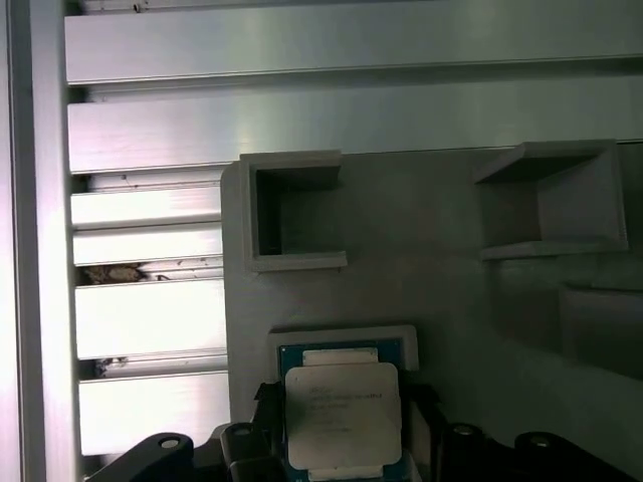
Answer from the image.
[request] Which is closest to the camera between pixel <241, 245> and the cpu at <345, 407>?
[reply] the cpu at <345, 407>
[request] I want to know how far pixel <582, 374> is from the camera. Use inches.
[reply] 6.6 in
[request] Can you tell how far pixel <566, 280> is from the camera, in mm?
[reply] 170 mm
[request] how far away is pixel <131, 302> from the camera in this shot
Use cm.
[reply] 16.9 cm
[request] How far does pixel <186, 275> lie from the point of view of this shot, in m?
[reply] 0.172 m
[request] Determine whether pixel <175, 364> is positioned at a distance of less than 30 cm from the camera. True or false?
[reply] true
